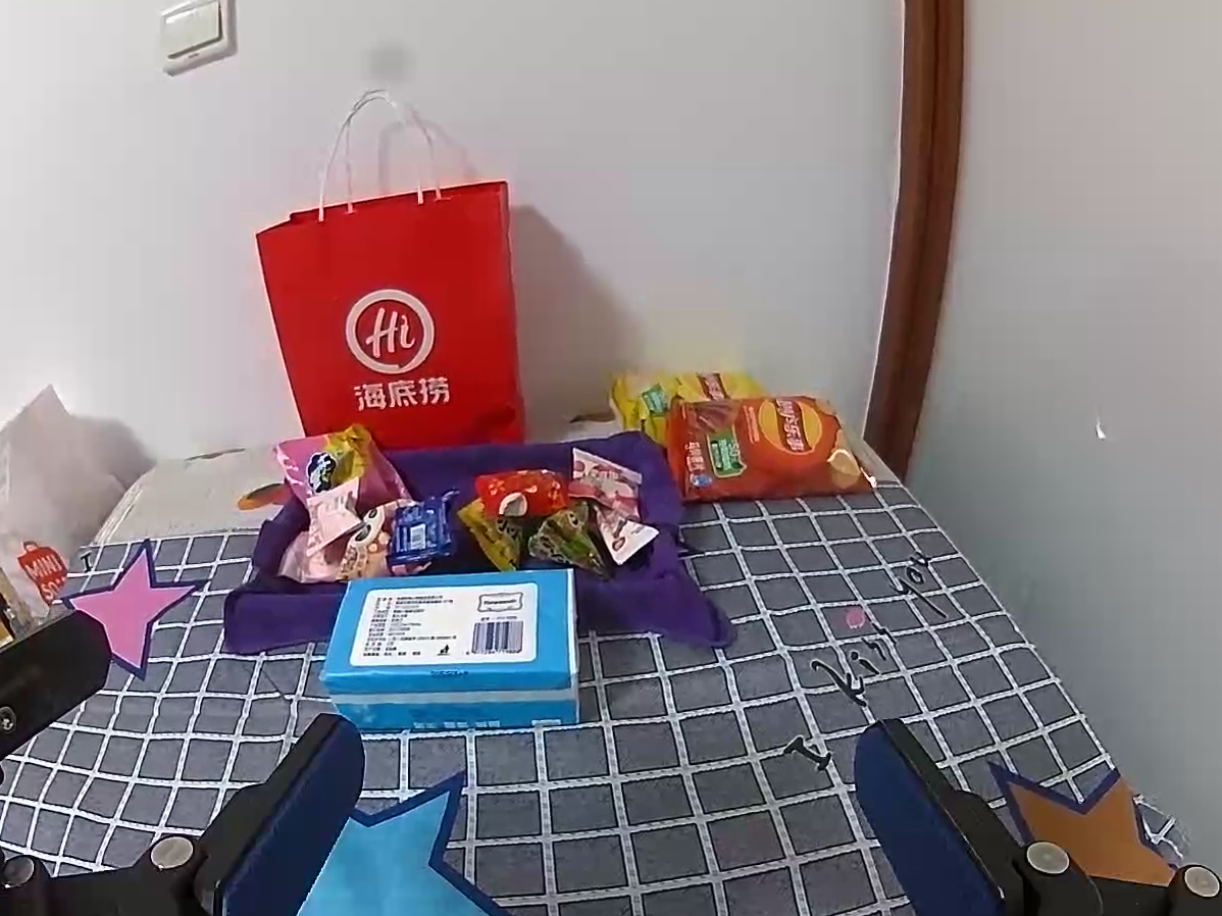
Q: What does the blue box measure across? Tell me briefly.
A: About 99mm, judging by the image.
Q: What's the distance from my viewpoint to the blue box? Tell me briefly.
A: 358mm from the camera.
Q: Could you estimate how far the cloth @ (651, 592) is from the camera? Tell me briefly.
A: 435mm.
